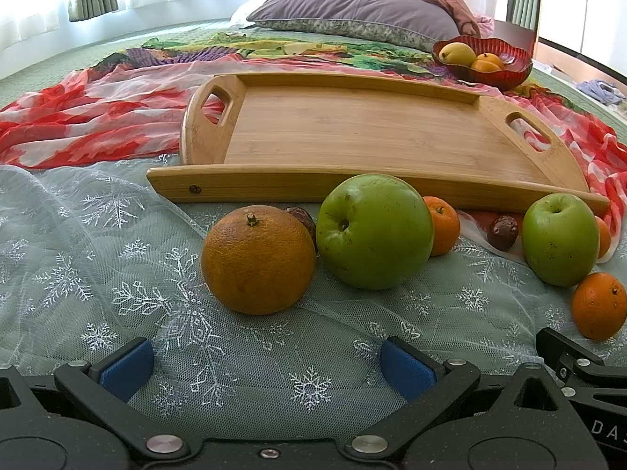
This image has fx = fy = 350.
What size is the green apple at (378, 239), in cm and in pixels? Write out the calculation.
Actual size ≈ 5.3 cm
Edge pixels: (344, 181), (403, 279)
Size in pixels = √((403 - 344)² + (279 - 181)²) = 114 px
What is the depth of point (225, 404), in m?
0.13
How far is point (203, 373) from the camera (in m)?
0.14
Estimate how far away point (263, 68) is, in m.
0.47
